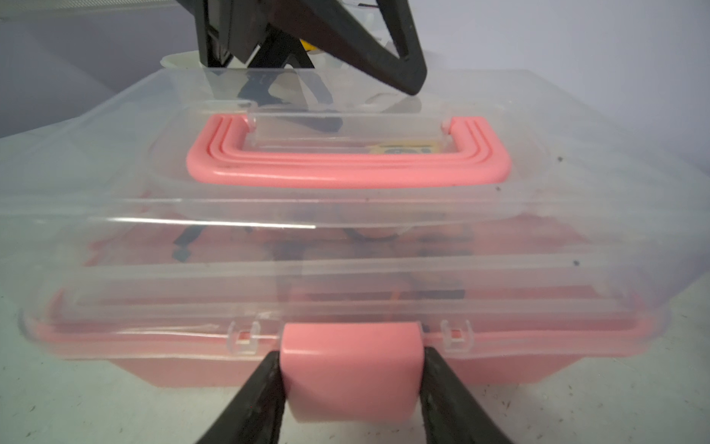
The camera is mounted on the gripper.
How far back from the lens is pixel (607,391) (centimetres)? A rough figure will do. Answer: Estimated at 16 cm.
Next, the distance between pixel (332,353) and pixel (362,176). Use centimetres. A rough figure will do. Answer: About 5 cm apart.
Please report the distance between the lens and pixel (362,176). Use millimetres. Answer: Estimated at 91 mm.
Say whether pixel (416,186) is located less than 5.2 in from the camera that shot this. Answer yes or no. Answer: yes
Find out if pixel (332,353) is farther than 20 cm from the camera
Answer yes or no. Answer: no
